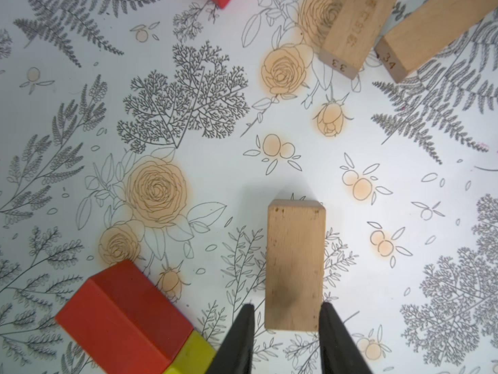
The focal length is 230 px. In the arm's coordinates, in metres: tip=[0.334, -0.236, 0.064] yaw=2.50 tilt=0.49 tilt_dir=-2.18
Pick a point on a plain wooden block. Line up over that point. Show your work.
Plain wooden block: pixel (295, 264)
Going straight down, the gripper lands at: (284, 293)
Error right in the picture ~ 0.006 m
Error up in the picture ~ 0.014 m
Picture right, in the arm's axes = (cos(yaw), sin(yaw)) = (cos(2.50), sin(2.50)) = (-0.801, 0.598)
Picture up, in the arm's axes = (-sin(yaw), cos(yaw)) = (-0.598, -0.801)
Move = error right * picture right + error up * picture up = 0.006 * (-0.801, 0.598) + 0.014 * (-0.598, -0.801) = (-0.013, -0.008) m
New position = tip + move = (0.334, -0.236) + (-0.013, -0.008) = (0.321, -0.244) m
Distance to move = sqrt((-0.013)**2 + (-0.008)**2) = 0.015 m
Lined up before moving (within 0.02 m)? 0.015 < 0.02, so yes
